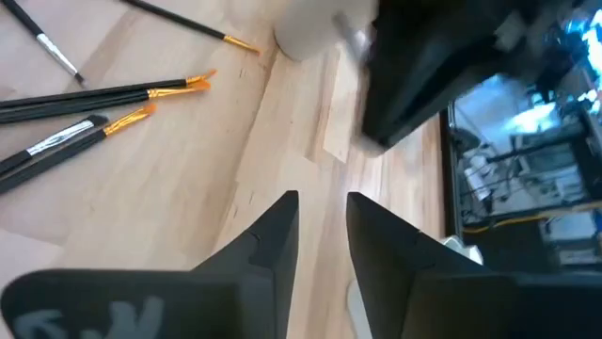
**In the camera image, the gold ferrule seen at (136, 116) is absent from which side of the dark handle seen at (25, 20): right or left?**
Left.

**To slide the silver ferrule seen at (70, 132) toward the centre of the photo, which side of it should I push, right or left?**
Left.

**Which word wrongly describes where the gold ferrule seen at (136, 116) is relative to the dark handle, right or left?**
Left.

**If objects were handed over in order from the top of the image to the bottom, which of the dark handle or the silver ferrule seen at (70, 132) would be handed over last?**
The silver ferrule.

